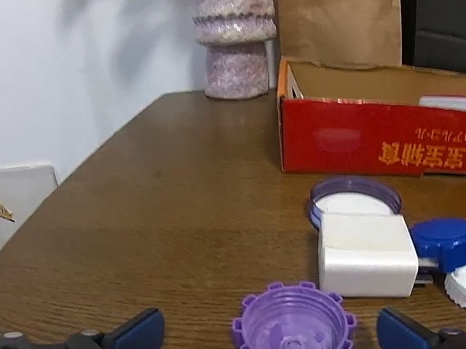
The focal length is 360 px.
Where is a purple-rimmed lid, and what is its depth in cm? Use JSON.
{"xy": [354, 202], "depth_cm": 26.6}
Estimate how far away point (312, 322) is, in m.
0.155
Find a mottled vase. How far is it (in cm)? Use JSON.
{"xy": [233, 26], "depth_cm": 45.8}
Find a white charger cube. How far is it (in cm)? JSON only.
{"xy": [364, 259], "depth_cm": 17.5}
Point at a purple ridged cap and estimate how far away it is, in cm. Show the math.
Position in the image: (293, 342)
Edges: (232, 336), (351, 334)
Apparent span = sqrt((351 - 232)^2 + (336 - 334)^2) = 119 px
True span ≈ 5.1 cm
Distance = focal length * true span / apparent span = 360 * 5.1 / 119 = 15.4 cm
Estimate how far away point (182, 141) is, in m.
0.390
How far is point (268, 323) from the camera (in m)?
0.154
